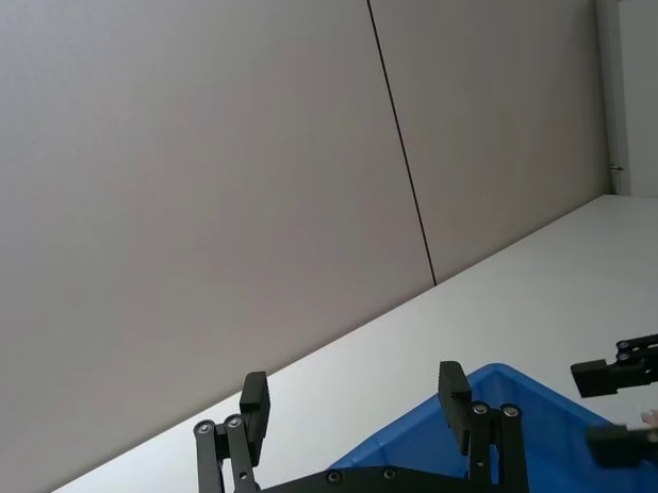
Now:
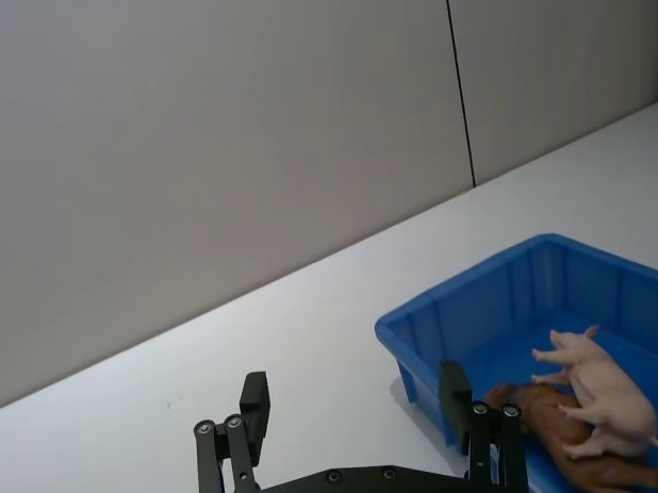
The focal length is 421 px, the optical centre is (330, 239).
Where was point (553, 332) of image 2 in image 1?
hidden
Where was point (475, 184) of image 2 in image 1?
[435, 282]
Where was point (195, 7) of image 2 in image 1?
[147, 136]
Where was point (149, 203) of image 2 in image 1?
[95, 328]
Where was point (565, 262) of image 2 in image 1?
[516, 395]
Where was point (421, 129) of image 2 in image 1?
[377, 233]
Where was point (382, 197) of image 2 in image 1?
[342, 302]
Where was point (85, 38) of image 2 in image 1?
[33, 171]
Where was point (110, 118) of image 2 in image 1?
[55, 245]
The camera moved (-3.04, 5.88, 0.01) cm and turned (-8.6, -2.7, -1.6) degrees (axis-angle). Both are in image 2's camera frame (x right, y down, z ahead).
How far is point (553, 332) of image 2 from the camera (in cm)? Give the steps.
Match in image 1: hidden, so can't triangulate
Depth by eye ≈ 28.3 cm
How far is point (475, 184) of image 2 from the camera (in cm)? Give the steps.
Match in image 1: (435, 282)
Lens distortion: small
Corrected for the turn = (435, 282) rotated by (8.6, 2.7, 1.6) degrees = (455, 222)
Shift in y = 222 − 184 = 38 px
Pixels from centre = 222 − 239 = -17 px
Depth = (focal length × move down − pixels from centre × move ahead) / shift = (421 × 5.88 − (-17) × 0.01) / 38 = (2475.48 − (-0.17)) / 38 = 2475.65 / 38 = 65.1 cm
